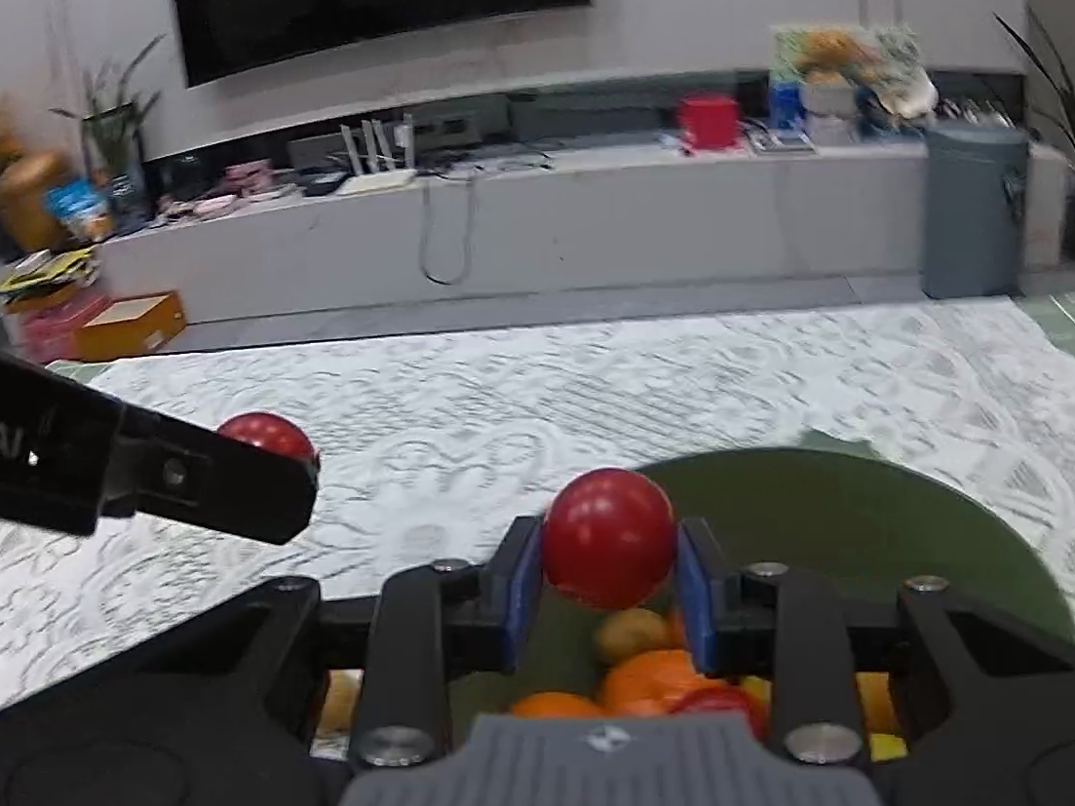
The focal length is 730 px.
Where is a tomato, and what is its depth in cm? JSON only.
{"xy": [608, 539], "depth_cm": 13.3}
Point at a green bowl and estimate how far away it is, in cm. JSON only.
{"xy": [863, 521], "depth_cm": 26.9}
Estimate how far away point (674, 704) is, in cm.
22.1
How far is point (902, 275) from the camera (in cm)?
172.0
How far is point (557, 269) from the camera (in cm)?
180.0
